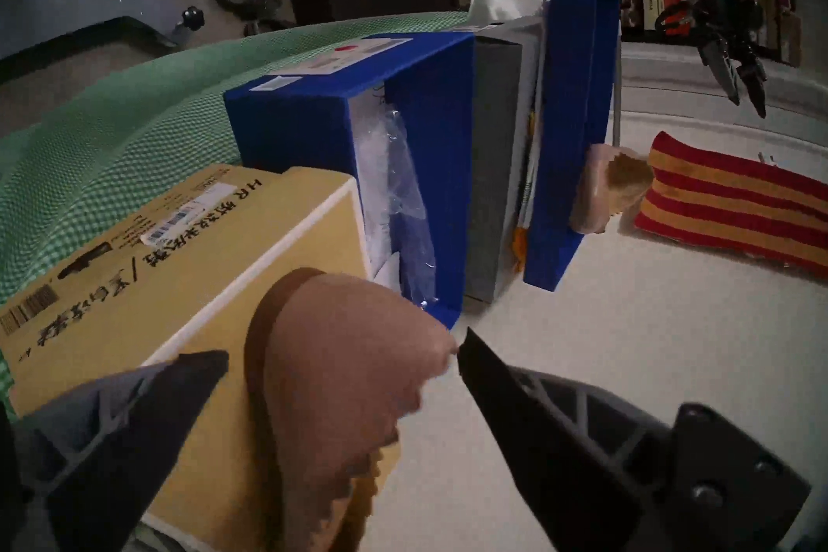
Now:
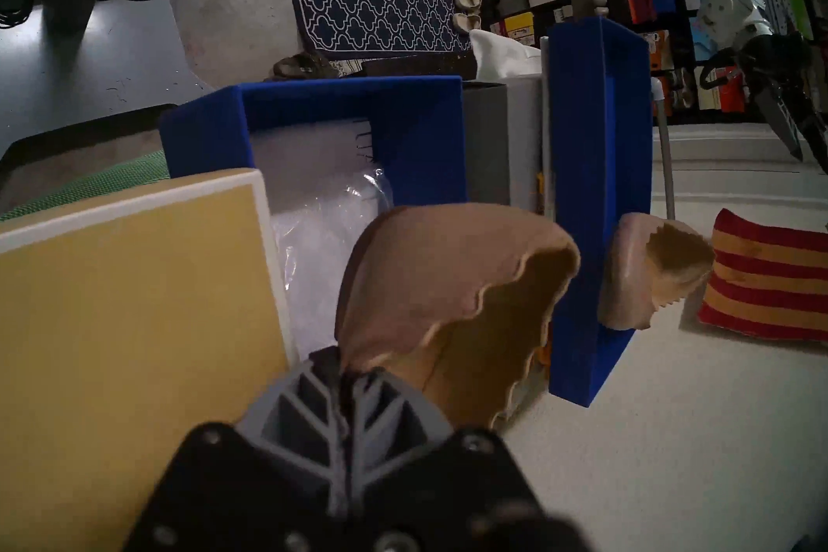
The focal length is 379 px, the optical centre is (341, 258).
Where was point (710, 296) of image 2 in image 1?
[645, 206]
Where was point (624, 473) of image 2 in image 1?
[578, 342]
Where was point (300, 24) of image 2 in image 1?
out of view
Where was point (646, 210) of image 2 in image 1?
[602, 137]
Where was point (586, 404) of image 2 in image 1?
[552, 289]
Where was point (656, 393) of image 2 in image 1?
[599, 283]
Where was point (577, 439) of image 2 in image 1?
[539, 318]
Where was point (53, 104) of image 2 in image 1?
[6, 29]
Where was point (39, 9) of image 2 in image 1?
out of view
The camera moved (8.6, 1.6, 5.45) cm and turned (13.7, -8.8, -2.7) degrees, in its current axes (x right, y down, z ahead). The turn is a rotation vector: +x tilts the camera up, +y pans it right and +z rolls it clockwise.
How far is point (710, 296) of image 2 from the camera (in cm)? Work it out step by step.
Match in image 1: (645, 206)
Lens distortion: too large to triangulate
Depth ≈ 45.8 cm
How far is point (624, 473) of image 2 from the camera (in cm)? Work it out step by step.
Match in image 1: (578, 342)
Lens distortion: too large to triangulate
Depth ≈ 30.3 cm
